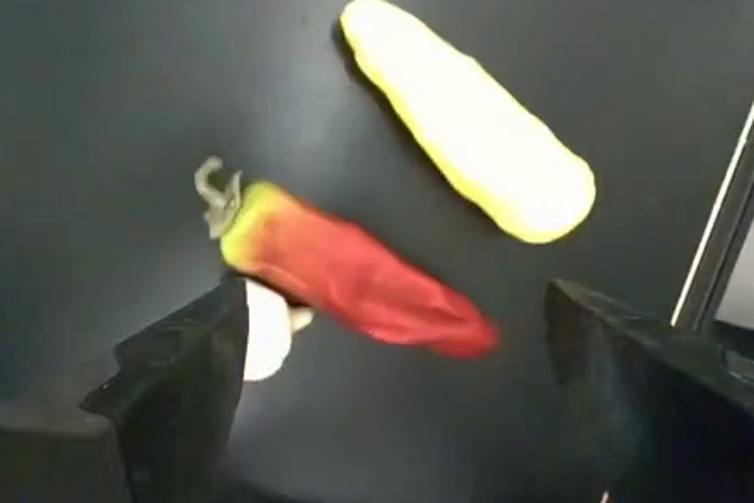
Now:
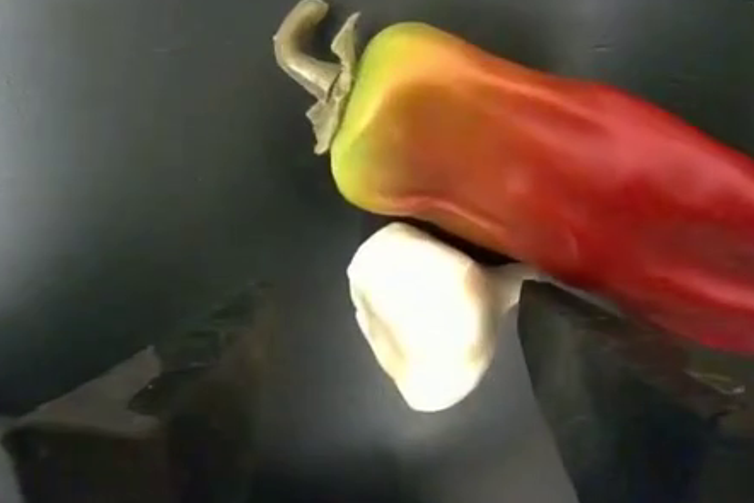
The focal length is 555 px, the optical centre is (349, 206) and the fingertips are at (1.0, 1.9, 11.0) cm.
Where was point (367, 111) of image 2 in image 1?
[248, 221]
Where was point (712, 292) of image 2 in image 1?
[382, 313]
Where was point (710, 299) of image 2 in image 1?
[382, 317]
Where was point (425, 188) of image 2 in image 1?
[268, 260]
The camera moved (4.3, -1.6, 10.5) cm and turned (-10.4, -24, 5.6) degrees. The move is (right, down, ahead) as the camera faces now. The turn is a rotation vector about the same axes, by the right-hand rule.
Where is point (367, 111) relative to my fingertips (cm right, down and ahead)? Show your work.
Same point in image 1: (248, 221)
Lens distortion: small
With the camera's turn undone = (248, 221) rotated by (10.4, 24, -5.6) degrees = (481, 116)
Parallax in x = 481 - 367 = 114 px
Pixels from centre = 481 - 349 = 132 px
Depth = (focal length · move right - pixels from centre · move ahead) / parallax = (555 · 4.3 - 132 · 10.5) / 114 = (2386.5 - 1386) / 114 = 1000.5 / 114 = 8.8 cm
Right of the camera = (x - centre x) · depth / focal length = (367 - 349) · 8.8 / 555 = 0.3 cm
Down from the camera = (y - centre y) · depth / focal length = (111 - 206) · 8.8 / 555 = -1.5 cm
From the fingertips = (right, down, depth) - fingertips = (0.3, -1.5, 8.8) - (1.0, 1.9, 11.0) = (-0.7, -3.4, -2.2) cm
Between the fingers? no
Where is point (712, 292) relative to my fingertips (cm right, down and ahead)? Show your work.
Same point in image 1: (382, 313)
Lens distortion: small
With the camera's turn undone = (382, 313) rotated by (10.4, 24, -5.6) degrees = (641, 200)
Parallax in y = 200 - 292 = -92 px
Pixels from centre = 200 - 206 = -6 px
Depth = (focal length · move down - pixels from centre · move ahead) / parallax = (555 · (-1.6) - (-6) · 10.5) / (-92) = (-888 - (-63)) / (-92) = -825 / (-92) = 9.0 cm
Right of the camera = (x - centre x) · depth / focal length = (712 - 349) · 9.0 / 555 = 5.9 cm
Down from the camera = (y - centre y) · depth / focal length = (292 - 206) · 9.0 / 555 = 1.4 cm
From the fingertips = (right, down, depth) - fingertips = (5.9, 1.4, 9.0) - (1.0, 1.9, 11.0) = (4.9, -0.5, -2.0) cm
Between the fingers? maybe
